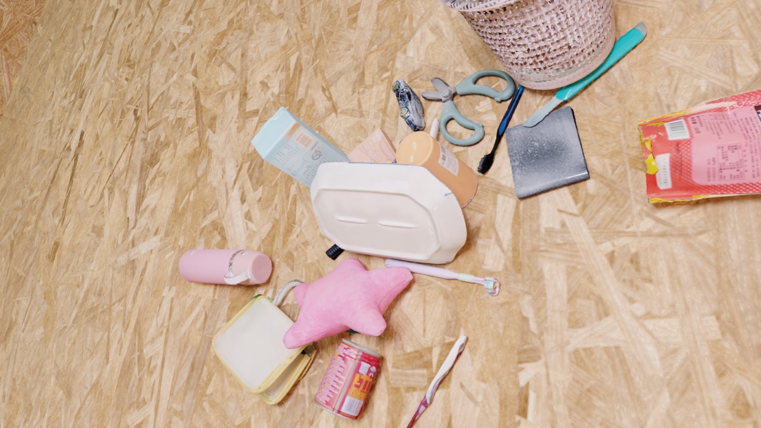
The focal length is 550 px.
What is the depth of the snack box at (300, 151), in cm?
86.4
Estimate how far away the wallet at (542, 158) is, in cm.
74.7
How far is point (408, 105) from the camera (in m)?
0.892
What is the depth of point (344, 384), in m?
0.720
